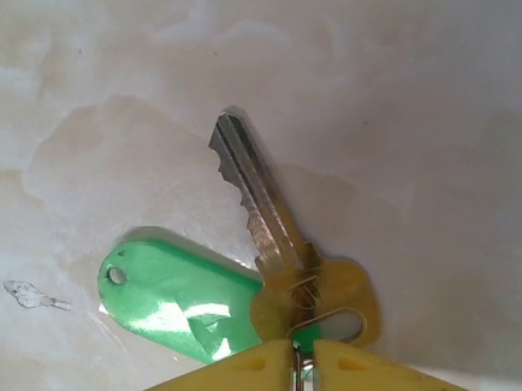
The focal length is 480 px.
Judging from the image, the green plastic tag is about 3.4cm long.
From where the picture was taken, the key is about 9.3cm away.
